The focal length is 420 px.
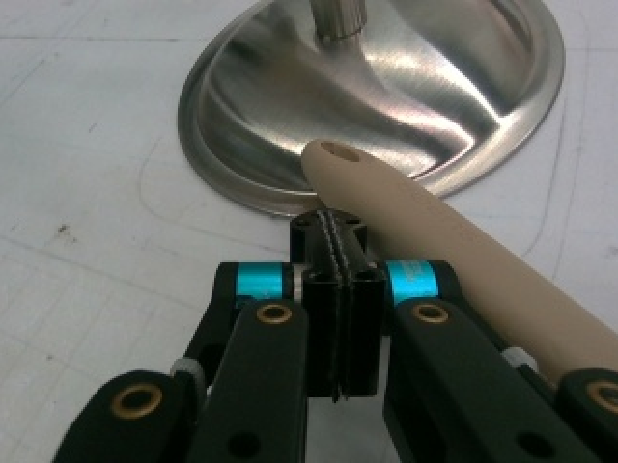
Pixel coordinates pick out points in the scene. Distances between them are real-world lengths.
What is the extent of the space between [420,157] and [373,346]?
0.074 m

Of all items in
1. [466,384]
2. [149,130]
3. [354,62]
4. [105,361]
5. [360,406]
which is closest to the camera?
[466,384]

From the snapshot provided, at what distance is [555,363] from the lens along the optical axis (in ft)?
0.248

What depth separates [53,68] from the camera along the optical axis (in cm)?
23.1

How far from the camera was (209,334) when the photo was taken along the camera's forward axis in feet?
0.236

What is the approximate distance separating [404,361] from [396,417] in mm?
14

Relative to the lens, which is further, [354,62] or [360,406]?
[354,62]

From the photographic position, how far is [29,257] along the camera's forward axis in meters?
0.156

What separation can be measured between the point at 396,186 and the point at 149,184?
104 millimetres

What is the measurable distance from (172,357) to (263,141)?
0.080 m

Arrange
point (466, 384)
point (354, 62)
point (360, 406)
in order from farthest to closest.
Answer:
point (354, 62), point (360, 406), point (466, 384)

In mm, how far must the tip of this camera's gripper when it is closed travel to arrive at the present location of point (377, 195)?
24

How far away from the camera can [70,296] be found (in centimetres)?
14.1

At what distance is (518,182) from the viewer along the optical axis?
12.6cm

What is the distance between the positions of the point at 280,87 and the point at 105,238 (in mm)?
88

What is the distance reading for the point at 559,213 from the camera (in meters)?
0.118

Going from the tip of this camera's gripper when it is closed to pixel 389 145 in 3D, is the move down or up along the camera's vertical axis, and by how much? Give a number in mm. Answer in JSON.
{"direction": "up", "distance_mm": 34}

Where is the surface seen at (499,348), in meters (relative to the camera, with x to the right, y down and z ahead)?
(0.030, 0.019, 0.069)

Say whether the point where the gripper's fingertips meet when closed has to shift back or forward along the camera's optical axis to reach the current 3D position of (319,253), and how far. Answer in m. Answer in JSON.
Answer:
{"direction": "back", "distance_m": 0.030}

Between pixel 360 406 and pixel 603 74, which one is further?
pixel 603 74

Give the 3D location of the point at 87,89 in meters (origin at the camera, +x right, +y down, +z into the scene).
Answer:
(-0.114, -0.074, 0.209)

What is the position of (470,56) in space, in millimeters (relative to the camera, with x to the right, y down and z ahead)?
(53, -58, 142)

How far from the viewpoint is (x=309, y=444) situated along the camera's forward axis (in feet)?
0.333

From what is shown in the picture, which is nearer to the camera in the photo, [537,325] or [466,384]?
[466,384]

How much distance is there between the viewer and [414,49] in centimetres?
14.9

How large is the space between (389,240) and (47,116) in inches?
7.70

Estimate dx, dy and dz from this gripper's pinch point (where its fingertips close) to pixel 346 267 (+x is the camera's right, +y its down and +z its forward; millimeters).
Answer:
(5, 0, -35)
